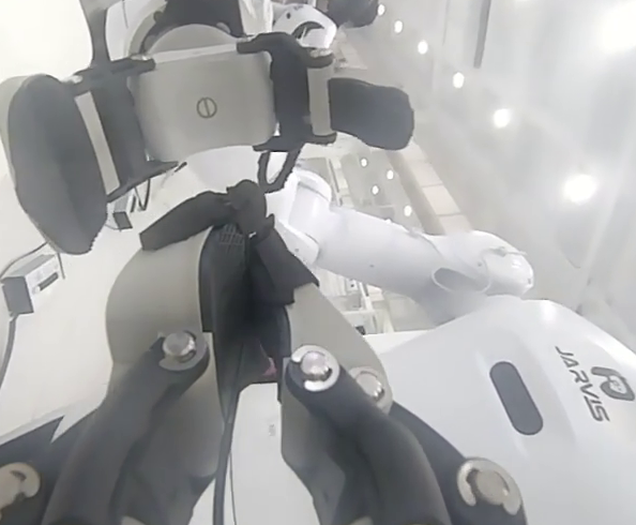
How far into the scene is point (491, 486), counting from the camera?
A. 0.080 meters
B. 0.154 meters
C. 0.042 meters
A

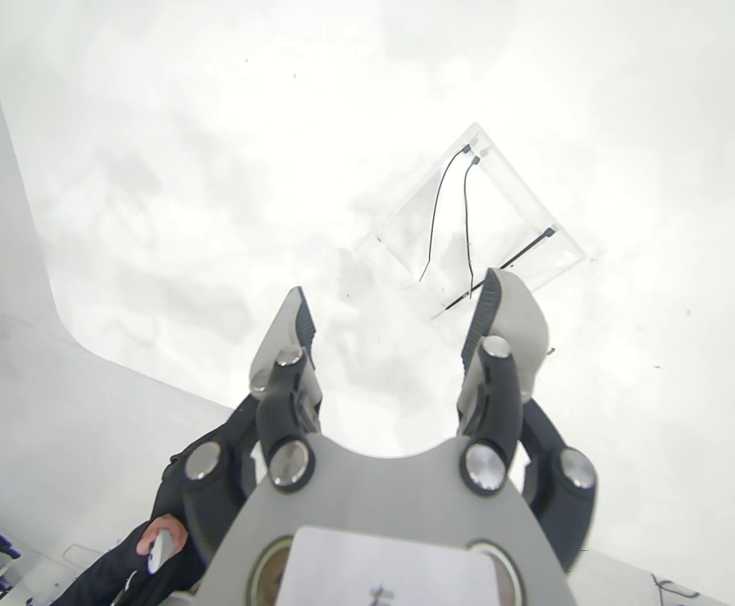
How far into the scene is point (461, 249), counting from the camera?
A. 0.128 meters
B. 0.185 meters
B

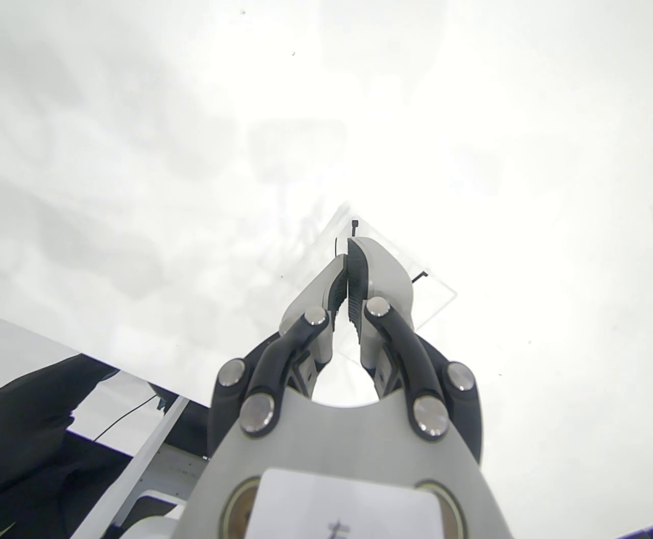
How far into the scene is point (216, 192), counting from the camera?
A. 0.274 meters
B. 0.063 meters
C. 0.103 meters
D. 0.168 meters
D

